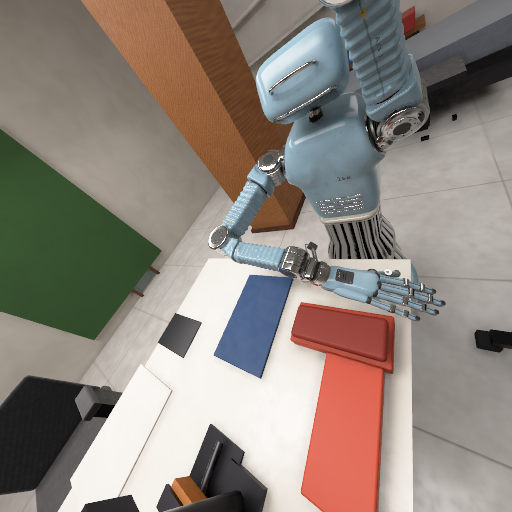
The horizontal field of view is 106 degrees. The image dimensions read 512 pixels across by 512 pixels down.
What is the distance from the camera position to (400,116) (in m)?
0.414

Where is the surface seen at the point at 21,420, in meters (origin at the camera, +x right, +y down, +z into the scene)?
(-1.288, 0.903, 1.052)

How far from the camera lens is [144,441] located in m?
0.675

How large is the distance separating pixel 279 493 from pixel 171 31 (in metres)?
2.074

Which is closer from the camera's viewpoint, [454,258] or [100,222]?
[454,258]

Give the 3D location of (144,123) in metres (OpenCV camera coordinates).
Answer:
(-1.811, -2.153, 3.111)

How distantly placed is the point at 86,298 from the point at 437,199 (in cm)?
384.8

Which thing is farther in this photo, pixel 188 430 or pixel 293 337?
pixel 188 430

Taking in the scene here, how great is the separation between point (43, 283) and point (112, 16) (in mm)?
2564

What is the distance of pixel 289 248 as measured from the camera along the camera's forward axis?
0.491 metres

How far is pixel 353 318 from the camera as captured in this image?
0.507 metres

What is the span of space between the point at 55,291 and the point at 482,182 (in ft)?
13.752

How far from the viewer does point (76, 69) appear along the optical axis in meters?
2.476

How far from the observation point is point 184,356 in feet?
2.702

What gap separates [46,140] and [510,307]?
14.031 ft

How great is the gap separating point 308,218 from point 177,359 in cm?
179.3

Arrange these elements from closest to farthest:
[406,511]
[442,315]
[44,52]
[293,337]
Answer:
[406,511], [293,337], [442,315], [44,52]

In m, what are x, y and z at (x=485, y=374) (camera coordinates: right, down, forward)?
(1.024, 0.529, 0.854)

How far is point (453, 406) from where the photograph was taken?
84.6 centimetres

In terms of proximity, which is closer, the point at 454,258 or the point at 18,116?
the point at 454,258

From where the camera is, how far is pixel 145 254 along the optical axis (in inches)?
119.22

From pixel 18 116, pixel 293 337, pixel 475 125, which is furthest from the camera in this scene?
pixel 18 116

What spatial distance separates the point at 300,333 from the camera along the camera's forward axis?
0.555 meters
